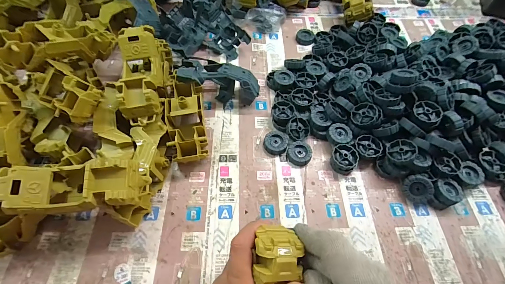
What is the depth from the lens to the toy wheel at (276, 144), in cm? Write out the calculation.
Edge pixels: (263, 142), (289, 142)
True span across the view: about 4.2 cm
Apparent span = 289 - 263 = 26 px
Focal length: about 260 px
Distance = focal length * true span / apparent span = 260 * 4.2 / 26 = 42.0 cm
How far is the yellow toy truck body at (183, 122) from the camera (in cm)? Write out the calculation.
Edge pixels: (174, 70), (180, 162)
True span across the view: about 14.9 cm
Apparent span = sqrt((180 - 174)^2 + (162 - 70)^2) = 92 px
Distance = focal length * true span / apparent span = 260 * 14.9 / 92 = 42.1 cm
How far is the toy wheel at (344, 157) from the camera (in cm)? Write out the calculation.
Edge pixels: (344, 143), (344, 175)
True span across the view: about 4.9 cm
Apparent span = 175 - 143 = 32 px
Distance = focal length * true span / apparent span = 260 * 4.9 / 32 = 39.8 cm
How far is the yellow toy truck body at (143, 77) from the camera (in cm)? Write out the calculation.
Edge pixels: (140, 26), (142, 117)
True span across the view: about 14.2 cm
Apparent span = sqrt((142 - 140)^2 + (117 - 26)^2) = 91 px
Distance = focal length * true span / apparent span = 260 * 14.2 / 91 = 40.6 cm
